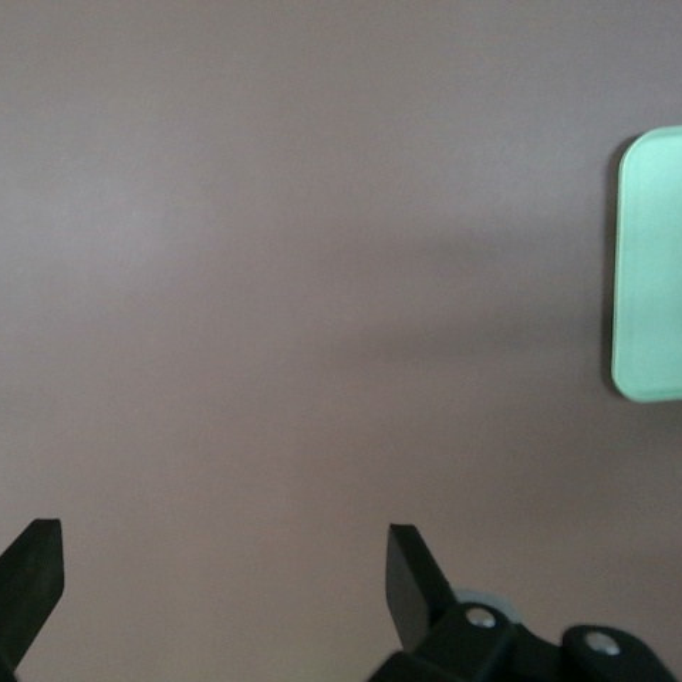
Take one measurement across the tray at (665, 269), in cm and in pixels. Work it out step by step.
Real span ≈ 27.2 cm
Edge pixels: (659, 128), (659, 401)
Span in pixels = 401 - 128 = 273 px
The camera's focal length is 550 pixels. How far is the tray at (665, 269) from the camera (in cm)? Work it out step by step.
Depth = focal length * real span / span in pixels = 550 * 27.2 / 273 = 54.8 cm
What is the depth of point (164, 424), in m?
0.593
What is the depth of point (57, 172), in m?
0.544
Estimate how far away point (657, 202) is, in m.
0.534
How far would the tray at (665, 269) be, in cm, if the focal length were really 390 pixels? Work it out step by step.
Depth = focal length * real span / span in pixels = 390 * 27.2 / 273 = 38.9 cm
